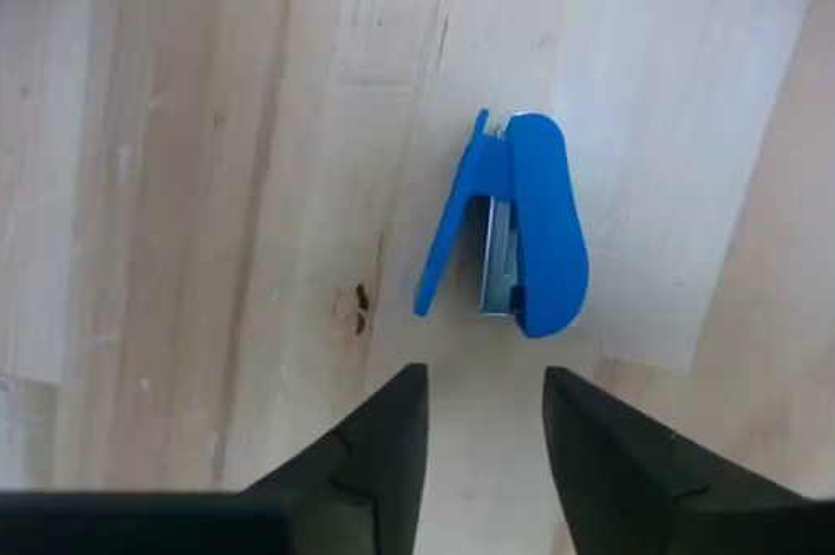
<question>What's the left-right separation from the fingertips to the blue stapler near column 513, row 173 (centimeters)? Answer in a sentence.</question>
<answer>The TCP must translate sideways to align with the blue stapler, by 0.2 centimetres right.</answer>
